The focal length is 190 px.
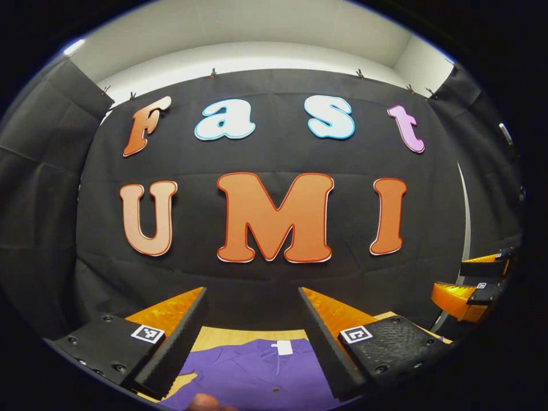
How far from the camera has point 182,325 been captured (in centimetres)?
7.3

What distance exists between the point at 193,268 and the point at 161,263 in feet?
0.338

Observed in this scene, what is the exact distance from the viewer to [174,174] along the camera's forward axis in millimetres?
452

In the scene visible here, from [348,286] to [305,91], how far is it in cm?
69.3

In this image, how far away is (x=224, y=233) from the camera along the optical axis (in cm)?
44.6

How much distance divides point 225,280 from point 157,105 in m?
0.704

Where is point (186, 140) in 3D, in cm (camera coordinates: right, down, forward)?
(-25.0, -22.1, 45.9)

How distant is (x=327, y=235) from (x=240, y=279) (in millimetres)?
260

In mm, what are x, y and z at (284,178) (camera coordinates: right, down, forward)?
(28, -79, 462)

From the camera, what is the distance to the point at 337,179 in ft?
1.531

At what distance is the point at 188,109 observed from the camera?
469 mm

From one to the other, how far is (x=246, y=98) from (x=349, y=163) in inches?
15.00

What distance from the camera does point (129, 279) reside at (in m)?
0.411

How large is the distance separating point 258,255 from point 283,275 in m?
0.092

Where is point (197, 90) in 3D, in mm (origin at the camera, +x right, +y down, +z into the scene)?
(-249, -464, 479)

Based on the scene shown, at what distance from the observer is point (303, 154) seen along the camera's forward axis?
18.38 inches

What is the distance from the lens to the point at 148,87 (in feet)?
1.580

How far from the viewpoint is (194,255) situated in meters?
0.434
